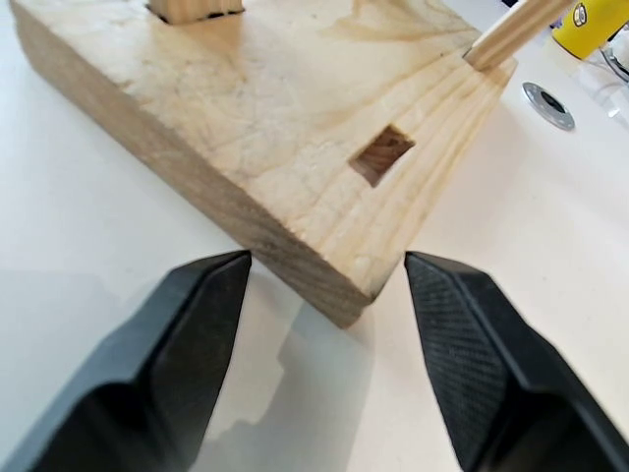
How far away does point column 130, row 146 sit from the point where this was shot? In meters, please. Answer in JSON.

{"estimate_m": 0.102}

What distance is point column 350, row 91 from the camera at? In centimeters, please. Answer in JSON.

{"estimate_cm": 12.2}

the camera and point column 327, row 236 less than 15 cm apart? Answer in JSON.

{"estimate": true}

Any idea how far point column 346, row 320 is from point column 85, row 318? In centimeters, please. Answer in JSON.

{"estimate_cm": 7.3}

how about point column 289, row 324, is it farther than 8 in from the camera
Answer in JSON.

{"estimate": false}

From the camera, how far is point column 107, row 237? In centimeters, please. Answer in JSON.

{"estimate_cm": 8.9}

